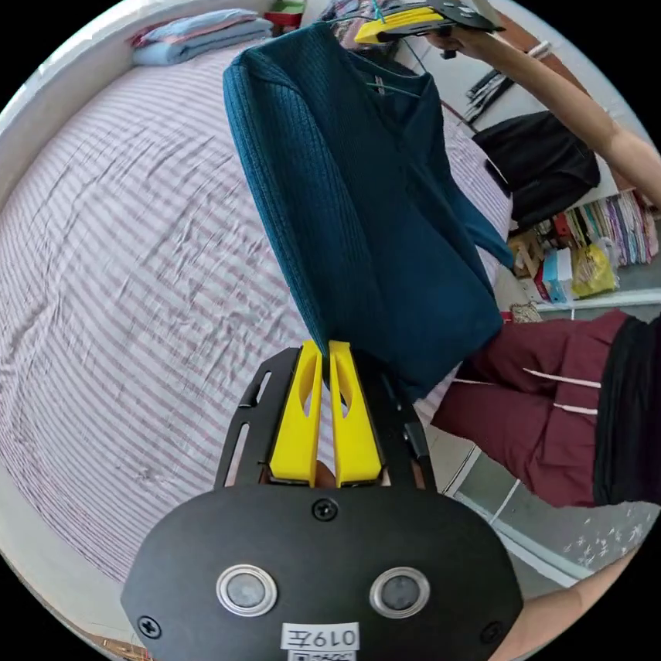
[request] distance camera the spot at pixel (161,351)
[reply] 46.2 cm
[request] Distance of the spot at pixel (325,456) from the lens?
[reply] 55.2 cm
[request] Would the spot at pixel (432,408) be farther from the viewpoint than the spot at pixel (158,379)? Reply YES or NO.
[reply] YES
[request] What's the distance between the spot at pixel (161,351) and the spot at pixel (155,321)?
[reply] 8.3 cm
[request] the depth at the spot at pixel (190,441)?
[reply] 46.4 cm
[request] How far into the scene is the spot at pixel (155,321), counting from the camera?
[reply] 46.0 cm
